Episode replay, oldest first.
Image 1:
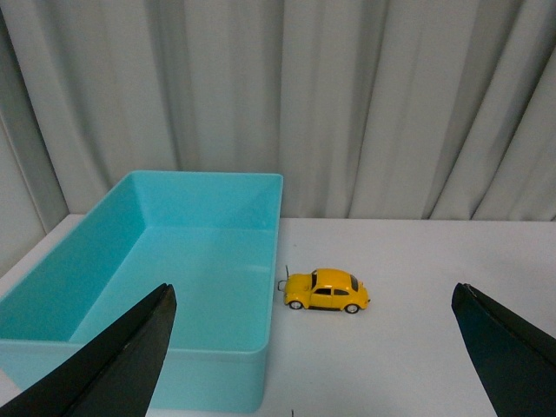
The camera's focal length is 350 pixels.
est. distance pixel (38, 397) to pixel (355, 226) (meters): 0.571
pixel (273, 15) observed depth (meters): 0.446
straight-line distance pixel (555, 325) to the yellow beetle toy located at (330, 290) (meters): 0.286
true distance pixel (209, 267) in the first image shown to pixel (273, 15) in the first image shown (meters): 0.351
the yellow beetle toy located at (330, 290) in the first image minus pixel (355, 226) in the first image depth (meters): -0.184
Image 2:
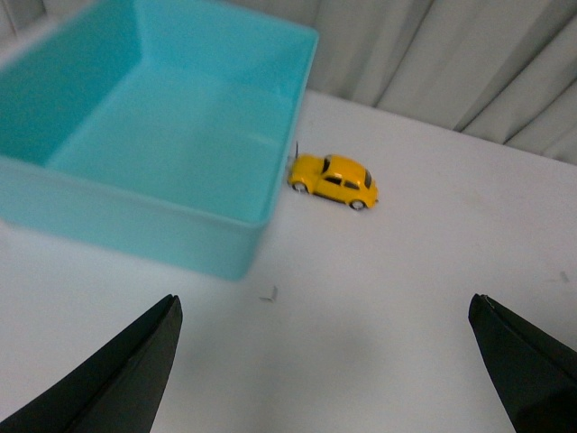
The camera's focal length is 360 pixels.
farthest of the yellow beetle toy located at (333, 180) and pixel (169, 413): yellow beetle toy located at (333, 180)
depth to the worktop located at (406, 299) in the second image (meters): 0.368
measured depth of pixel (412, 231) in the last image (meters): 0.426
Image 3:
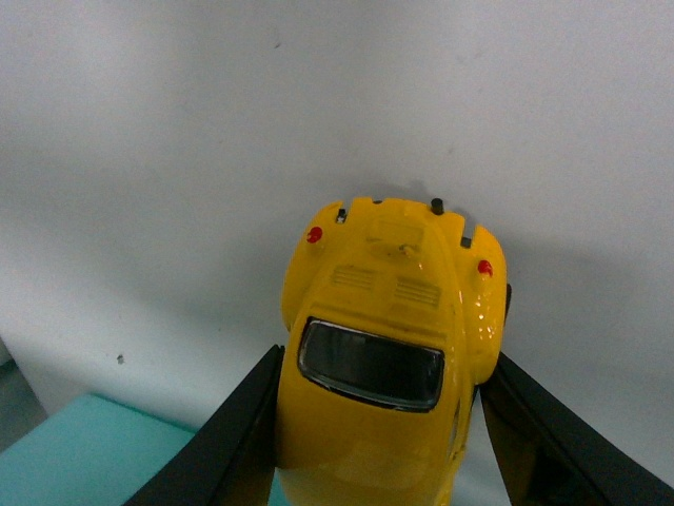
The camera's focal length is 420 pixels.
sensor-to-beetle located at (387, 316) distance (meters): 0.075
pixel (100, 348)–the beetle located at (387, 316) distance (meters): 0.163
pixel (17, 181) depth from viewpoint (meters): 0.149
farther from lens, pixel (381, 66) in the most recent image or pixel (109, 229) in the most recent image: pixel (109, 229) in the most recent image
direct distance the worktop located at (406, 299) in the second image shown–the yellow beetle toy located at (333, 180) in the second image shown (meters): 0.146
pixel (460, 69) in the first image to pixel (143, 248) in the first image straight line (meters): 0.523
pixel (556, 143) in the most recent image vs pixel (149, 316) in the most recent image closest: pixel (556, 143) in the most recent image
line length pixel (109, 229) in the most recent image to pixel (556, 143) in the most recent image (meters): 0.136
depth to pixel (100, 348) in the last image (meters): 0.187
